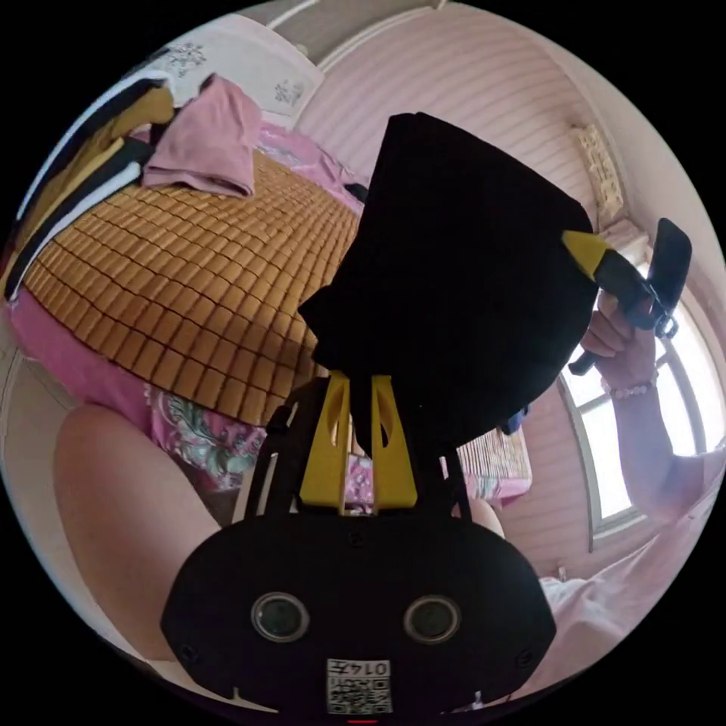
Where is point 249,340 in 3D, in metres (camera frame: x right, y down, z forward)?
(-0.143, -0.037, 0.238)

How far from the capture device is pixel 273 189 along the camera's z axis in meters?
0.413

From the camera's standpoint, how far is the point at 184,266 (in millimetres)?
201

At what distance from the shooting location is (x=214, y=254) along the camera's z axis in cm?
23.8

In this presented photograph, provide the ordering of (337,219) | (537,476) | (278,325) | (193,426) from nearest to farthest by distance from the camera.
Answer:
1. (193,426)
2. (278,325)
3. (337,219)
4. (537,476)

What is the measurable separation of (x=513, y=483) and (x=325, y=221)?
124.7 centimetres

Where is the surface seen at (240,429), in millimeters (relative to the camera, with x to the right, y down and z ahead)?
(-130, 61, 197)

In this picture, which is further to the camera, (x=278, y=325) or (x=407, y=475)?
(x=278, y=325)

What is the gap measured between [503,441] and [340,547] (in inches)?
39.37

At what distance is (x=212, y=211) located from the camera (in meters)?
0.257

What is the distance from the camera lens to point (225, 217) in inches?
10.83

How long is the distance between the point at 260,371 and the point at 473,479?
0.568 meters

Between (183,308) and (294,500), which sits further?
(183,308)

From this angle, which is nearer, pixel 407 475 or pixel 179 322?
pixel 407 475

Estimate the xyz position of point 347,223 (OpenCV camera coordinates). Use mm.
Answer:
(-58, -488, 608)

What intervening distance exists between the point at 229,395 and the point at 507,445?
3.511 feet

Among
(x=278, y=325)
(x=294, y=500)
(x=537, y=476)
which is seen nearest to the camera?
(x=294, y=500)

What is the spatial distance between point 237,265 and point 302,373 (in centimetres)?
19.4

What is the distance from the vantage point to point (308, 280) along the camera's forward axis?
35.6cm

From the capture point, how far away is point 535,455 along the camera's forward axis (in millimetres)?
1449

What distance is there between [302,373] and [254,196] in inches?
17.69

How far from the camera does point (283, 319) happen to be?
0.943ft

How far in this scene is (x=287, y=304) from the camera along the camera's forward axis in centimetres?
30.3
